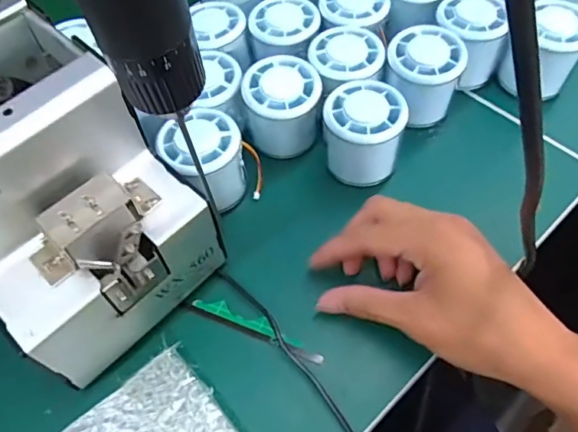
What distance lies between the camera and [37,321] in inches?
10.40

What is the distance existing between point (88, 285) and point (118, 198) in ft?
0.16

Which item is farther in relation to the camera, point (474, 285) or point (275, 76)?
point (275, 76)

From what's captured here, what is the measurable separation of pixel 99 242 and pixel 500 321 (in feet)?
0.71

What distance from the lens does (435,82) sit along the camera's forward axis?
0.37 m

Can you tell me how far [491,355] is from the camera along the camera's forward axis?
10.94 inches

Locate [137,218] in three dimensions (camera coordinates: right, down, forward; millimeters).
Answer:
(-85, 1, 289)

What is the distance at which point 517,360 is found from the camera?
274 millimetres

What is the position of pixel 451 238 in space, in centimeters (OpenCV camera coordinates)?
(9.1, 1.3, 29.1)

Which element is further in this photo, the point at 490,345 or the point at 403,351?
the point at 403,351

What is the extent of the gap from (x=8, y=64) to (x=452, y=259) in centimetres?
28.6

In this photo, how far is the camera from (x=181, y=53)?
0.19 metres

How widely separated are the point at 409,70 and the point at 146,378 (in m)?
0.28

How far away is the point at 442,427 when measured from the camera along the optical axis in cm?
51.5

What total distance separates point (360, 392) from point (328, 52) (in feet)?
0.80

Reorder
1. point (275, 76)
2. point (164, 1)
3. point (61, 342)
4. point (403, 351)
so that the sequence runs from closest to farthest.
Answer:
point (164, 1), point (61, 342), point (403, 351), point (275, 76)

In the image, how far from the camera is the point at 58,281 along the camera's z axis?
275 millimetres

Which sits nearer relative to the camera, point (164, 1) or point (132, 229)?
point (164, 1)

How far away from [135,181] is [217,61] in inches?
5.32

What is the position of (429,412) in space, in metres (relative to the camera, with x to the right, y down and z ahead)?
(0.143, 0.200, 0.525)

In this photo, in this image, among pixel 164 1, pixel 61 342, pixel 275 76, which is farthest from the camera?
pixel 275 76

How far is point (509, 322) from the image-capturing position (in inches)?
10.71

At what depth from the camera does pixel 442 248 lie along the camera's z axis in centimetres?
28.7
